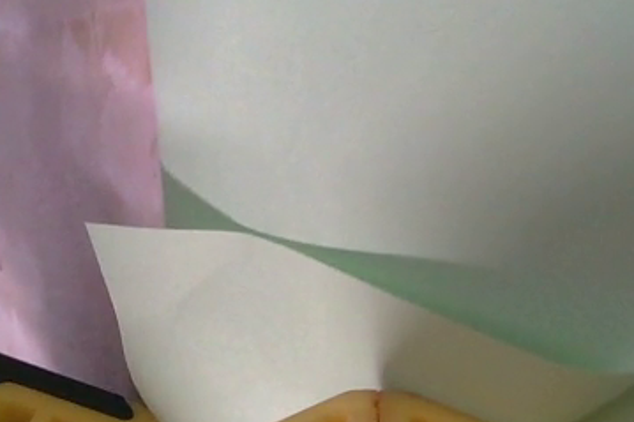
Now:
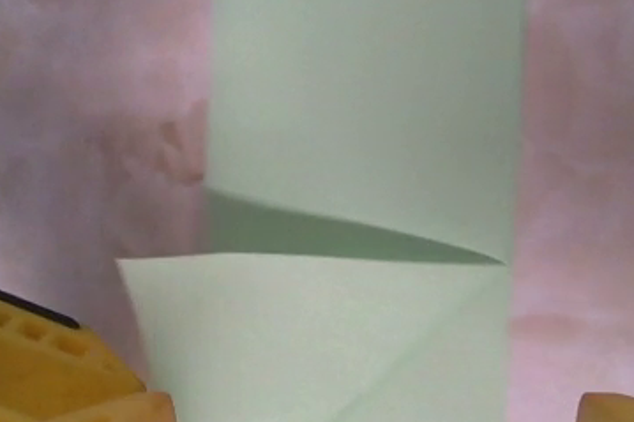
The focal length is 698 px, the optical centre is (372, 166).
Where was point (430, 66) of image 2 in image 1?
out of view
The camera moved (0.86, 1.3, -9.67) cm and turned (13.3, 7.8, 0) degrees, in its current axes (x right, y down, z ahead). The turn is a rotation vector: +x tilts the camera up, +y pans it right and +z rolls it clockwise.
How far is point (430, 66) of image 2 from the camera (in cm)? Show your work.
Same point in image 1: out of view, so can't triangulate
Depth by eye: about 16.0 cm
